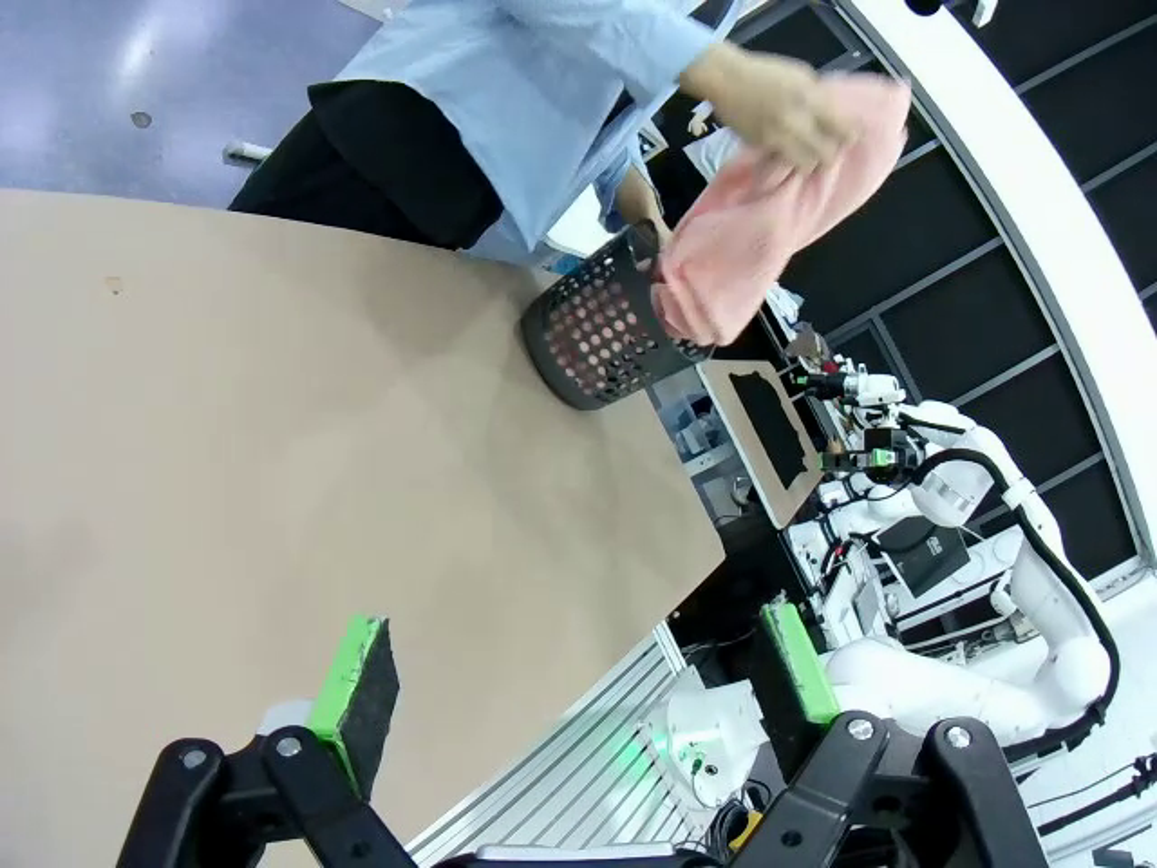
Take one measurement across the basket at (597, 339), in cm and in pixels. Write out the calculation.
Physical size ~ 18.5 cm
Edges: (580, 268), (639, 390)
Size in the image = sqrt((639 - 580)**2 + (390 - 268)**2) = 136 px
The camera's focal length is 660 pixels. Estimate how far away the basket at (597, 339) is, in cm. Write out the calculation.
Distance from the camera = focal length * physical size / size in the image = 660 * 18.5 / 136 = 89.8 cm
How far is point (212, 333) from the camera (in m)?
0.495
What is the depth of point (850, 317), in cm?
472.2
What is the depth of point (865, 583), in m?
2.509
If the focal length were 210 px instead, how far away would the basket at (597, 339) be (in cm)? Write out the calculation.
Distance from the camera = focal length * physical size / size in the image = 210 * 18.5 / 136 = 28.6 cm
